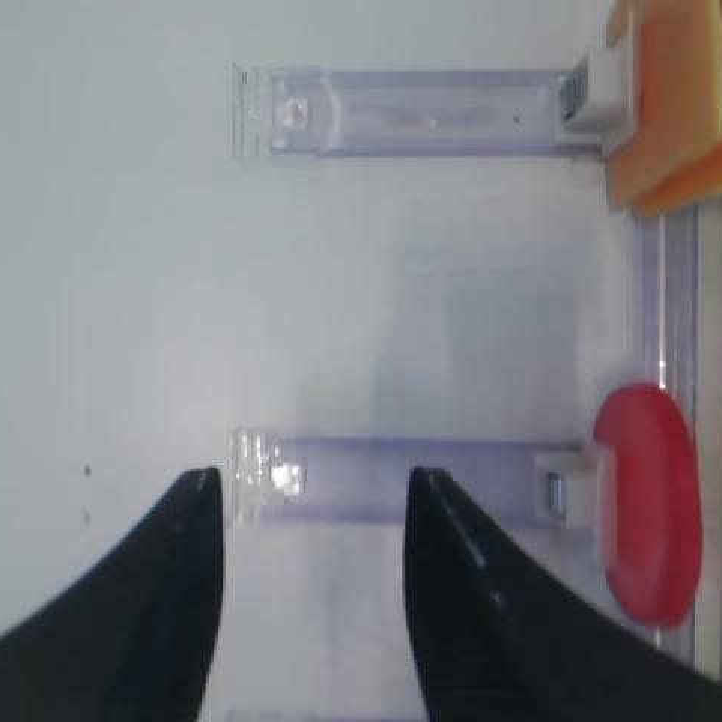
Need to know how long the red tomato slice at x=647, y=504 is before moving on. 3.1 inches.
How long would a straight line from the red tomato slice at x=647, y=504 to the orange cheese slices at x=677, y=98 be? 5.2 inches.
